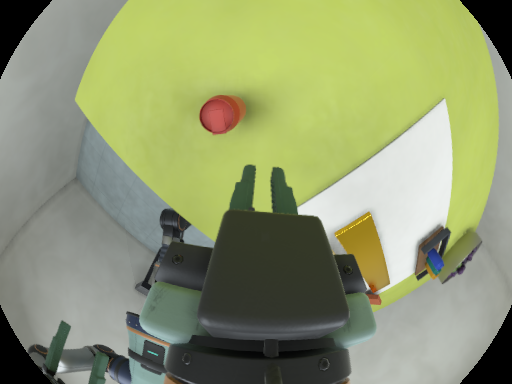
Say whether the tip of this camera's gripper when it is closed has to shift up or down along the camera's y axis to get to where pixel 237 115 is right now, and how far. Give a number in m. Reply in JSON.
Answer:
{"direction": "up", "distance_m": 0.054}

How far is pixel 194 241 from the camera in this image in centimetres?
147.2

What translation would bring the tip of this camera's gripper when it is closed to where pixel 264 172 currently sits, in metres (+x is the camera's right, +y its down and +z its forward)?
(0.006, -0.013, 0.100)

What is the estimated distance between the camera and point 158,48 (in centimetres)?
15.8

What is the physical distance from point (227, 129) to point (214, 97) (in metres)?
0.035

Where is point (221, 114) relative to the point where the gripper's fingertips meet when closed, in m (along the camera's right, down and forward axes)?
(-0.039, -0.052, -0.027)

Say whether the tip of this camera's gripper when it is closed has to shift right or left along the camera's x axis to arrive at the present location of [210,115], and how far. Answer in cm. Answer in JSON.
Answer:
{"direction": "left", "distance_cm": 4.9}

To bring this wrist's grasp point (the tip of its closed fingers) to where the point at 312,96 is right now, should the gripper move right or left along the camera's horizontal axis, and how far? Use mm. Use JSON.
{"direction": "right", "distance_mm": 71}

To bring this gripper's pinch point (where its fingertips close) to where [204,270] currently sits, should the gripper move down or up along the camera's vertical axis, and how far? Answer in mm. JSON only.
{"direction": "down", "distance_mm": 47}

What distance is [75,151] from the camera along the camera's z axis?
913 mm

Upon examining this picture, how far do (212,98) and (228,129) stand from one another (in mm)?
35

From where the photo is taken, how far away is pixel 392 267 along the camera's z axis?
16.92 inches

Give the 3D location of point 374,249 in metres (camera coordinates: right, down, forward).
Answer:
(0.308, 0.150, 0.346)

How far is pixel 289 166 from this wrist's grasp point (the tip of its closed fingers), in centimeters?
10.5

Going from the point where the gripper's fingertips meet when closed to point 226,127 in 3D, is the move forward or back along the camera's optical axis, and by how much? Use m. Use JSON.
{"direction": "back", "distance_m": 0.019}

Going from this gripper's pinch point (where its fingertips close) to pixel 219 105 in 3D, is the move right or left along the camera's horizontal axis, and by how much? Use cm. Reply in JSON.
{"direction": "left", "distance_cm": 4.0}

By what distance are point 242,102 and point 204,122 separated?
6.6 centimetres

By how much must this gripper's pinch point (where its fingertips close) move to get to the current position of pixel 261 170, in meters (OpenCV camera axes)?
(0.001, -0.016, 0.098)

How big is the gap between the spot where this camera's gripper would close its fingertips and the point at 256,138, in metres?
0.093

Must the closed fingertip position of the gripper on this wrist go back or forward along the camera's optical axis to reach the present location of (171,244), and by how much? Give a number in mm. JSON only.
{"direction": "back", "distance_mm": 106}
